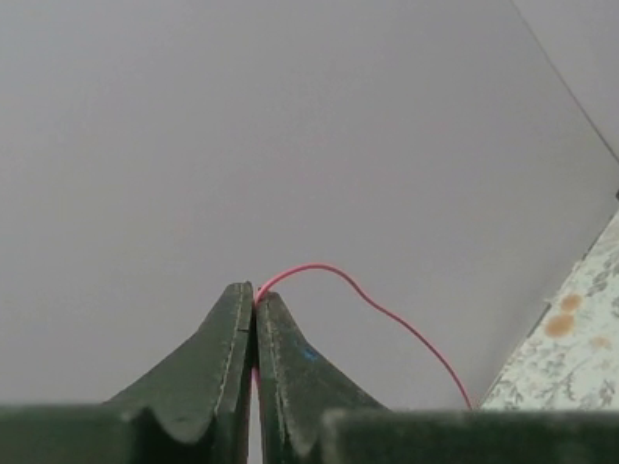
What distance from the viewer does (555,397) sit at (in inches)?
29.33

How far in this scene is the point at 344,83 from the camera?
73.6cm

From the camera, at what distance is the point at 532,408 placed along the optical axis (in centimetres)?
75.5

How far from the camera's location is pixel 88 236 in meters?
0.597

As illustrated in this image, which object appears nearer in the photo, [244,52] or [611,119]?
[244,52]

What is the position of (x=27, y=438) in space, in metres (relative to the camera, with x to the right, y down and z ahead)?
(-0.015, 0.011, 0.032)

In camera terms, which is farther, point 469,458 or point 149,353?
point 149,353

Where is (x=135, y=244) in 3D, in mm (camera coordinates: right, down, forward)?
(-179, 13, 619)

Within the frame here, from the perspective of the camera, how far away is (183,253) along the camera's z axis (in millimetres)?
643

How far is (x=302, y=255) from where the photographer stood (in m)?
0.708

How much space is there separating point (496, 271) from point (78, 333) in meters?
0.543

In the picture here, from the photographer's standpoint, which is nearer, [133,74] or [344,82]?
[133,74]

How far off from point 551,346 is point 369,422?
84.6 cm

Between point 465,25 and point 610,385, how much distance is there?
47.6 cm

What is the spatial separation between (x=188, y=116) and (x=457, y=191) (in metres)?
0.368

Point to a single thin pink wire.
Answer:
(316,266)

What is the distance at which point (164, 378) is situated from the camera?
8.7 cm

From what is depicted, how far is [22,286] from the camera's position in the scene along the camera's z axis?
22.39 inches
